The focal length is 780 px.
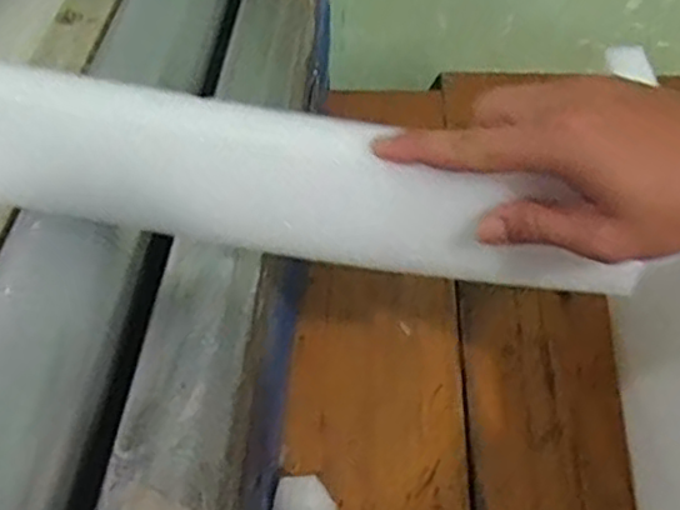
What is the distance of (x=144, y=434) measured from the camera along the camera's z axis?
38.2 cm

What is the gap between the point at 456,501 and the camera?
63.3 centimetres

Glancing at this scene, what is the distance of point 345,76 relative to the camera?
40.09 inches

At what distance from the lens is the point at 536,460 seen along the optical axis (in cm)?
65.3

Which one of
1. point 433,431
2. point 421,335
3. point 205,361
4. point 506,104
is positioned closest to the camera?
point 506,104

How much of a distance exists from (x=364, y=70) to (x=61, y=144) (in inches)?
26.85

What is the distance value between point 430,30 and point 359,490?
0.602 m

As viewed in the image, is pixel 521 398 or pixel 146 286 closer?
pixel 146 286

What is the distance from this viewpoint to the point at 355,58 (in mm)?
1006

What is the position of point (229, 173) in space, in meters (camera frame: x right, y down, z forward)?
(-0.055, -0.041, 0.388)

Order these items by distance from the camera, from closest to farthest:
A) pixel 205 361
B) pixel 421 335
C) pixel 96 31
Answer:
pixel 205 361 < pixel 96 31 < pixel 421 335

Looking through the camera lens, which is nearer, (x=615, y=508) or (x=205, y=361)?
(x=205, y=361)

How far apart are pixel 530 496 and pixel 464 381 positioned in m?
0.118

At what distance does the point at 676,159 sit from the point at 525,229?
7.5 cm

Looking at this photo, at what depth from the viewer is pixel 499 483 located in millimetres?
646

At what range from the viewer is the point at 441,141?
35.9 centimetres

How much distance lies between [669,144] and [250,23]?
40.7 centimetres

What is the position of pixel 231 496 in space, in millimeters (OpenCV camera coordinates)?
(-55, 124, 399)

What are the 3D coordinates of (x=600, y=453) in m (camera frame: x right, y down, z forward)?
(0.213, 0.162, 0.647)

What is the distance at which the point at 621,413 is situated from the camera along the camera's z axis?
2.176ft

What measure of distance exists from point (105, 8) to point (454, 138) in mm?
369

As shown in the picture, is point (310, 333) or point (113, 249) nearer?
point (113, 249)

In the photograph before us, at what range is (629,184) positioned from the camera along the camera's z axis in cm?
32.9
